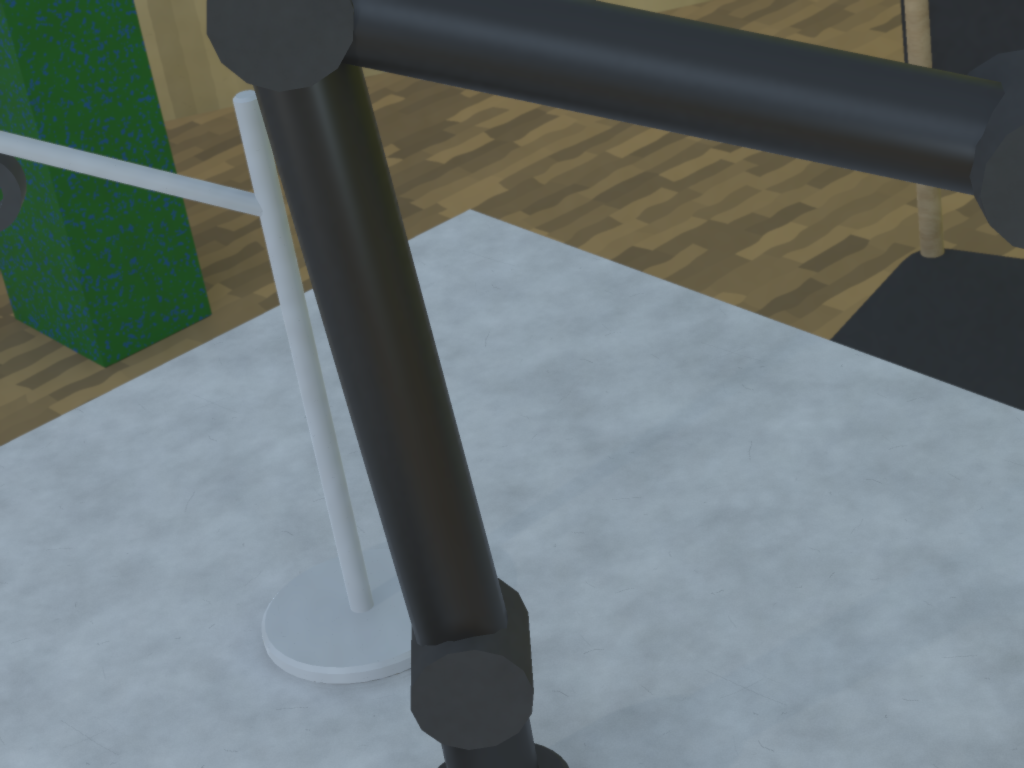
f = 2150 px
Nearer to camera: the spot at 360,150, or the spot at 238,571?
The spot at 360,150.

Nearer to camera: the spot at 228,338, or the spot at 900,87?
The spot at 900,87.

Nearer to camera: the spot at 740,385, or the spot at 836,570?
The spot at 836,570.

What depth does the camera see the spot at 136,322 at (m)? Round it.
3.7 m.

